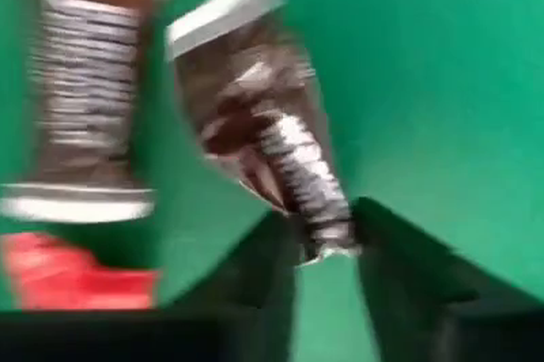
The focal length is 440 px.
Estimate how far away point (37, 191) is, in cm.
10.4
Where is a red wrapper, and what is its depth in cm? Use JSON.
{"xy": [60, 282], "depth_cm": 10.9}
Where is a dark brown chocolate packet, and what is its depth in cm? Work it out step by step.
Pixel: (238, 59)
Edges: (201, 142), (320, 103)
Span in the image = √((320 − 201)² + (142 − 103)²) = 125 px
Real span ≈ 2.7 cm
Depth = focal length × real span / span in the image = 440 × 2.7 / 125 = 9.5 cm
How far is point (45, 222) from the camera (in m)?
0.120
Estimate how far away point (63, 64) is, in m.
0.097
